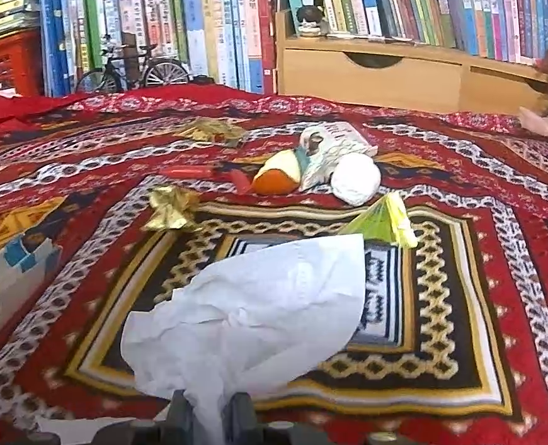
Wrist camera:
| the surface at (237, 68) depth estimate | 66.3 centimetres |
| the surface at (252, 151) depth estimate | 46.8 centimetres |
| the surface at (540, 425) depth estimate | 18.0 centimetres |
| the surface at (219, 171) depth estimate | 41.7 centimetres |
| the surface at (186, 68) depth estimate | 64.7 centimetres |
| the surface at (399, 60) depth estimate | 57.7 centimetres |
